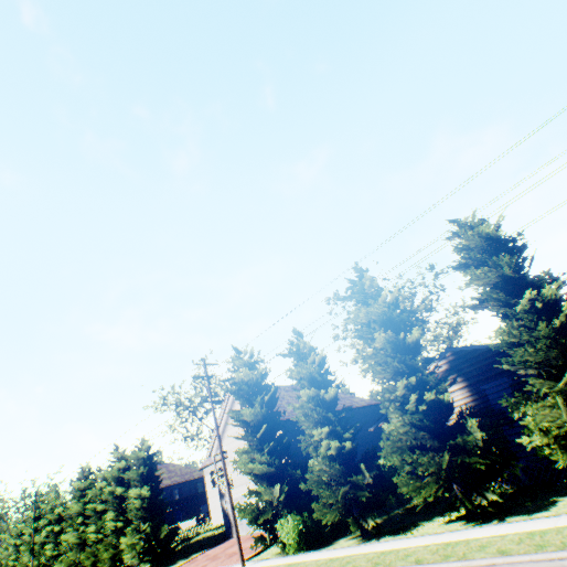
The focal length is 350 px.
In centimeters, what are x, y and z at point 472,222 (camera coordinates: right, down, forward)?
(805, -256, 1508)

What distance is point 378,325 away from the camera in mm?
17353

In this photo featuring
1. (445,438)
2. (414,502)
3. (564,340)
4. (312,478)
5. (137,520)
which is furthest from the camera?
(137,520)

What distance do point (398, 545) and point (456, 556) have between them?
3684 millimetres

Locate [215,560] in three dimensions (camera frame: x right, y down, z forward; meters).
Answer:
(-4.63, 19.03, 24.32)

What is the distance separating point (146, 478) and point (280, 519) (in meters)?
20.0

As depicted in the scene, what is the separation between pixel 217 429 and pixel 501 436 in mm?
15569

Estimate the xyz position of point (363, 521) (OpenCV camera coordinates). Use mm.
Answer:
(3650, 10881, 16281)

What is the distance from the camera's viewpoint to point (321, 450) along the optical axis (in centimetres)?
1811

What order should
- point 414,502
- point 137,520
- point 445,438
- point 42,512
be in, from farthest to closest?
1. point 42,512
2. point 137,520
3. point 414,502
4. point 445,438

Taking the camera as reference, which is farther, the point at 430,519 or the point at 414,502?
the point at 414,502

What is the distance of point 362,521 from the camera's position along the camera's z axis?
53.6 ft

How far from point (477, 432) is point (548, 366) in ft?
11.7

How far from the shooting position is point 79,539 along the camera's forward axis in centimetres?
3994

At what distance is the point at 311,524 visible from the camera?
1884cm

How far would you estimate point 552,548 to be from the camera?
349 inches

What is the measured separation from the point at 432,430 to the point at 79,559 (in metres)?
44.8

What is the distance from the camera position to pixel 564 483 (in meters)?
14.6

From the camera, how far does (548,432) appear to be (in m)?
12.3

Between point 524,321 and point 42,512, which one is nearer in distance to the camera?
point 524,321

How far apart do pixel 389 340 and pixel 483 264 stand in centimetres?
539

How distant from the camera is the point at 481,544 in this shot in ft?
35.3

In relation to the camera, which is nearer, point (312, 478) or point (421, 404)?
point (421, 404)
